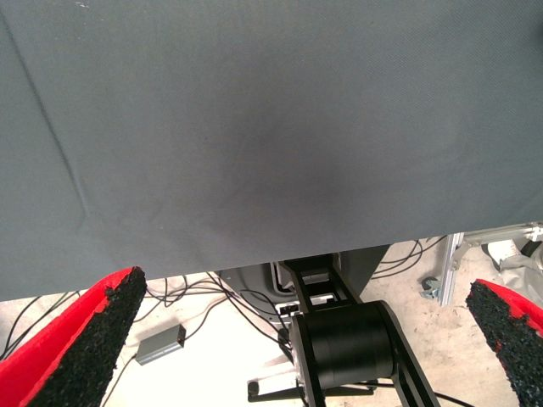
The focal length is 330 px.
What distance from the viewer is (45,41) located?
0.599 feet

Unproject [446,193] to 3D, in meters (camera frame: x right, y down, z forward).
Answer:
(0.135, -0.010, 0.262)

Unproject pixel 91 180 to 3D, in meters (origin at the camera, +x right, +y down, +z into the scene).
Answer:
(-0.126, -0.018, 0.221)

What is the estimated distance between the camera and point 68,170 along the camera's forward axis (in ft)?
0.71

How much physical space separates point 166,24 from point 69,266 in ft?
0.62

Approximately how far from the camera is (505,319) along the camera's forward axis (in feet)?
0.27

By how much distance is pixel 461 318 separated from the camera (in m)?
1.58

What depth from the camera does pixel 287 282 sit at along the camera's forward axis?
919 millimetres

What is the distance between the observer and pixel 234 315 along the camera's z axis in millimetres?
1431

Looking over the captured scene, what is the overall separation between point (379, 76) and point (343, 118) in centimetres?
3.5

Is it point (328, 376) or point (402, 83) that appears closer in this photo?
point (402, 83)

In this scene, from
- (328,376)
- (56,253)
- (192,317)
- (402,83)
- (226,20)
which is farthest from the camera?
(192,317)

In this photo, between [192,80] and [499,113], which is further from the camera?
[499,113]

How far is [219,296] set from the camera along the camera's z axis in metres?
1.38

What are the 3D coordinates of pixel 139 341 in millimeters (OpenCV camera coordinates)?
(-608, 596, 1447)

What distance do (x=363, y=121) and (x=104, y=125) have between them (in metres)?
0.17

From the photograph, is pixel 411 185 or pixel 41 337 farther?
pixel 411 185

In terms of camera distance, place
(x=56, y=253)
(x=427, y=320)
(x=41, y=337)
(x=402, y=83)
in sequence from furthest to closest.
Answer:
(x=427, y=320) → (x=56, y=253) → (x=402, y=83) → (x=41, y=337)

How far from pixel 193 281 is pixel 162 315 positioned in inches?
8.96

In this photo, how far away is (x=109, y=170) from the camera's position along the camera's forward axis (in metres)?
0.22

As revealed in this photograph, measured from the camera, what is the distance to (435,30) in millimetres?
205

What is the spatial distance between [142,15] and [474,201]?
272 millimetres

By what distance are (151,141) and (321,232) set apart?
143 millimetres
